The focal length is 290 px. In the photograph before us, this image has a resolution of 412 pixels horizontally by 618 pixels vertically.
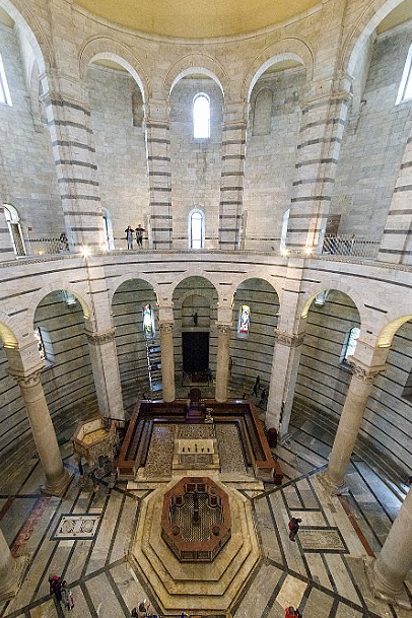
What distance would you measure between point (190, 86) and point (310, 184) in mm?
9462

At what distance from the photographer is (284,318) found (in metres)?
12.2

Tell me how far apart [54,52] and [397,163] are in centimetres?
1355

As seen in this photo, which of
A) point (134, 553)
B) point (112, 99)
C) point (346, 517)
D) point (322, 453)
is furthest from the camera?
point (112, 99)

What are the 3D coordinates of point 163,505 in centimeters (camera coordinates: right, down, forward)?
(-135, 631, 886)

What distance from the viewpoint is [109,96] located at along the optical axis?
49.5 ft

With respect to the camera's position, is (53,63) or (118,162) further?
(118,162)

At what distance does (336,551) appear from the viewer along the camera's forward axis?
8.70 metres

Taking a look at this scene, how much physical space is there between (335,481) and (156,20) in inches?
717

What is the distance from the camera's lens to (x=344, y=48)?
32.5 feet

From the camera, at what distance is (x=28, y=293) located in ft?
29.6

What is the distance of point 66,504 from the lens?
980cm

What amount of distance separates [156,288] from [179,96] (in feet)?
35.1

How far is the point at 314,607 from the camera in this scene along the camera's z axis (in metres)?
7.33

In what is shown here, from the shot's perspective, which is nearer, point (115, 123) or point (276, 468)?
point (276, 468)

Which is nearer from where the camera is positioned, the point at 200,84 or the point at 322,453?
the point at 322,453

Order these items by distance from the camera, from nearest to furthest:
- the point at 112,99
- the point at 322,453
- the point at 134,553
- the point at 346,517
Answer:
the point at 134,553, the point at 346,517, the point at 322,453, the point at 112,99

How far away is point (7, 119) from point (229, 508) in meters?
17.6

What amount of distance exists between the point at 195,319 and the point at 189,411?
5829 mm

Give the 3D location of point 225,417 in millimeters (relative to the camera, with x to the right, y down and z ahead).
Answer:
(960, 5396, 13971)

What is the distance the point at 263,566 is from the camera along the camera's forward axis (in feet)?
26.9

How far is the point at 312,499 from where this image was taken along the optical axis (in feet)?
33.9

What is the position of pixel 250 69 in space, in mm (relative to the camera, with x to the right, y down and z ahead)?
(1674, -9174, 11473)
